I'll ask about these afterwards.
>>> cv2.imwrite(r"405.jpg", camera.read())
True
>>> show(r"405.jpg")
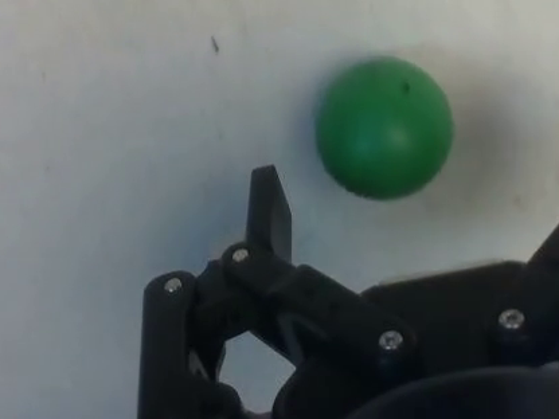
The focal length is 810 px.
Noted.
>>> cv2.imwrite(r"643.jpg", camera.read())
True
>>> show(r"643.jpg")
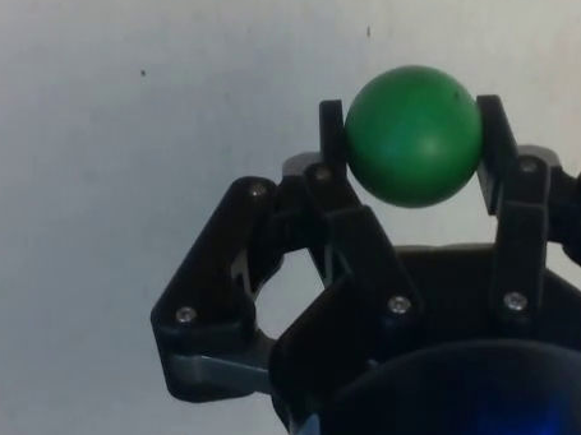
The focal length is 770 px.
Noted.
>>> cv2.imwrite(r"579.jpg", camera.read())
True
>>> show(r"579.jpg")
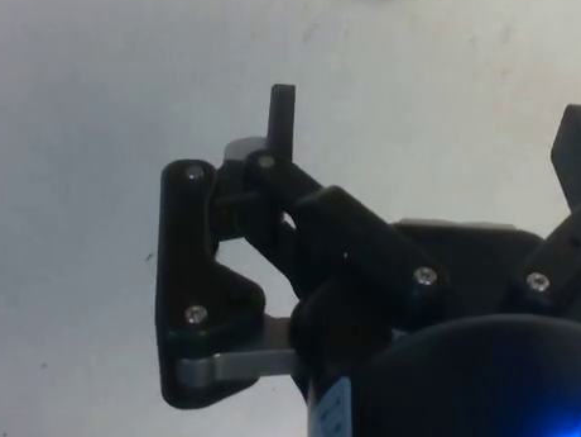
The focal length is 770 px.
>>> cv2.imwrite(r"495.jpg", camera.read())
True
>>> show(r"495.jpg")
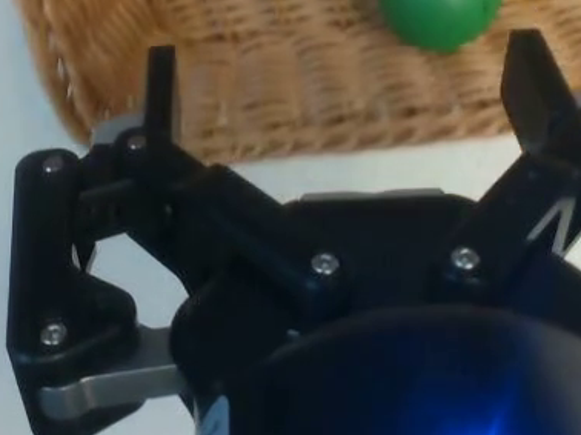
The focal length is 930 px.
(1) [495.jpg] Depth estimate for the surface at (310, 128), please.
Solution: Close to 34.2 centimetres.
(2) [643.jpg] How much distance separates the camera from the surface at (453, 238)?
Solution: 44.0 centimetres.
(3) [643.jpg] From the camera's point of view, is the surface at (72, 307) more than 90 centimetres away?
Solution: no
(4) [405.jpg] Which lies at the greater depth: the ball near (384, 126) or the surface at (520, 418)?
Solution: The ball near (384, 126) is deeper.
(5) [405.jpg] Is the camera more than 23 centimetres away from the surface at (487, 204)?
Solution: yes
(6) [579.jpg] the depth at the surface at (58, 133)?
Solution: About 42.5 centimetres from the camera.
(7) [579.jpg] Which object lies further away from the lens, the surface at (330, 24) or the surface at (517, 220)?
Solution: The surface at (517, 220) is deeper.
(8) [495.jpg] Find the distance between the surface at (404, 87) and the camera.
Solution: About 34.9 centimetres.
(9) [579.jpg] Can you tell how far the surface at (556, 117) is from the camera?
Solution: The surface at (556, 117) sits about 41.9 centimetres away.
